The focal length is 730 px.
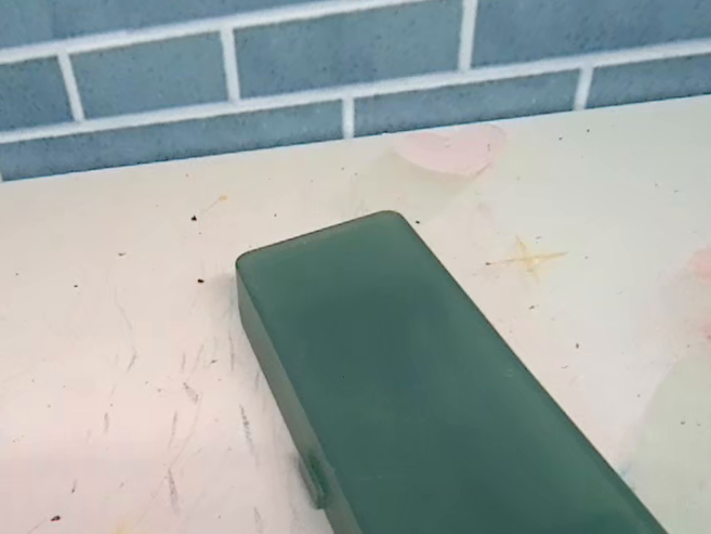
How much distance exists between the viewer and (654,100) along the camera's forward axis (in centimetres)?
45.0

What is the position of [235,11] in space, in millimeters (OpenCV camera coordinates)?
(-64, -114, 398)

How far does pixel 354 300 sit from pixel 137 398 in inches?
3.43

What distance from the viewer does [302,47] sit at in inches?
16.21

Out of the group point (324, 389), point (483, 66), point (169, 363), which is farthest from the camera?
point (483, 66)

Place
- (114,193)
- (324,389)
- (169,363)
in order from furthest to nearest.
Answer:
(114,193)
(169,363)
(324,389)

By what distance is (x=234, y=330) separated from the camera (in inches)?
11.51

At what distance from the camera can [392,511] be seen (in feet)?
0.611

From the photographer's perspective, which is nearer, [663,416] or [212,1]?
[663,416]

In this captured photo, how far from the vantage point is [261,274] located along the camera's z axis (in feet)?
0.890

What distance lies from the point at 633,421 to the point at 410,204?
5.57 inches

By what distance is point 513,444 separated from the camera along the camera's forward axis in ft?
0.673

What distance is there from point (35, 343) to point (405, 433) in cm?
17.0

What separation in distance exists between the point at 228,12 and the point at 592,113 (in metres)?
0.184

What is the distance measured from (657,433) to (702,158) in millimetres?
166

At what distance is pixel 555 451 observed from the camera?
203mm

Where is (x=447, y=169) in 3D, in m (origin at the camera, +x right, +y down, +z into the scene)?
(0.039, -0.037, 0.372)

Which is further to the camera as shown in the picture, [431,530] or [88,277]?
[88,277]

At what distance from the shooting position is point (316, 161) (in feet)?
1.265

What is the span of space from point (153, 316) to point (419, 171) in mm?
144

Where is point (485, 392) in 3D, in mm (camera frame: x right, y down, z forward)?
(37, 36, 220)

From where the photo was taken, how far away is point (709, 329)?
0.280 meters
